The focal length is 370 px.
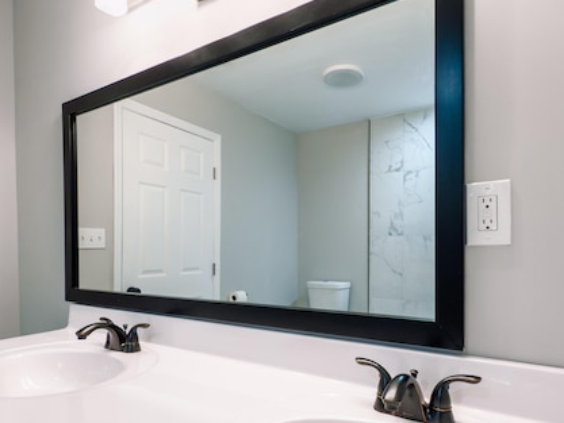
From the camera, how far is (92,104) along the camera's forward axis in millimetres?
1457

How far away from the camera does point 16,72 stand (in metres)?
1.85

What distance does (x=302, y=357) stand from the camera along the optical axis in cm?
82

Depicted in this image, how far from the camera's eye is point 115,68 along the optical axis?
1424mm

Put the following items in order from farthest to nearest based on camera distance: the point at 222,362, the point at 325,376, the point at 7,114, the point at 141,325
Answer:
the point at 7,114 > the point at 141,325 > the point at 222,362 > the point at 325,376

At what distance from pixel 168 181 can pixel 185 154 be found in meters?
0.11

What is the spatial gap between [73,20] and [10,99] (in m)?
0.55

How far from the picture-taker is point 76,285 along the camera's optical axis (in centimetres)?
144

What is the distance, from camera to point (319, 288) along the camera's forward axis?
87 centimetres

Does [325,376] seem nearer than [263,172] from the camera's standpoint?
Yes

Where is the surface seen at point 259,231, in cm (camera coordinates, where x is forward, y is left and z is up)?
(103, 6, -6)

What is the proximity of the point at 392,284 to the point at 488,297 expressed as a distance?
19 centimetres

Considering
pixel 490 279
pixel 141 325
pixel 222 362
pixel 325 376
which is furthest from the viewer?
pixel 141 325

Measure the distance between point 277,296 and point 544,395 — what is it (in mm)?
585

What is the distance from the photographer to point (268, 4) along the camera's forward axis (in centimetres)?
102

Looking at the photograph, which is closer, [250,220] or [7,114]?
[250,220]

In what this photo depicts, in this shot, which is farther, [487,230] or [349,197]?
[349,197]

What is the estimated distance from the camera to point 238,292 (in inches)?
39.5

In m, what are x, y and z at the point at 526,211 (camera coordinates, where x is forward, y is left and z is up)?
(0.63, -0.43, 0.00)

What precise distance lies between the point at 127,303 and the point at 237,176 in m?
0.59

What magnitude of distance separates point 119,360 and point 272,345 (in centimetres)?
46

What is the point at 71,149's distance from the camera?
1.51 meters

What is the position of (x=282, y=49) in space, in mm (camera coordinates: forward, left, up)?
(1004, -5, 407)
